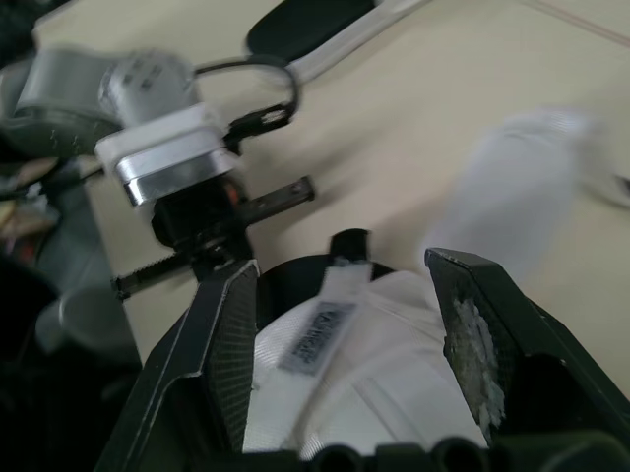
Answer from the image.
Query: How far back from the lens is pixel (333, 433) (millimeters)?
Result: 146
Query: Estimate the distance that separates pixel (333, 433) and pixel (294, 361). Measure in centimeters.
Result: 3.1
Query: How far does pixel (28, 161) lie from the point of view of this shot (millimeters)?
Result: 280
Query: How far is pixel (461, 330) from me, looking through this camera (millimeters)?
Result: 81
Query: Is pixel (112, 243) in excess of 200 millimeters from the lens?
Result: yes
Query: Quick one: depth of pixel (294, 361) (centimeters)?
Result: 15.9
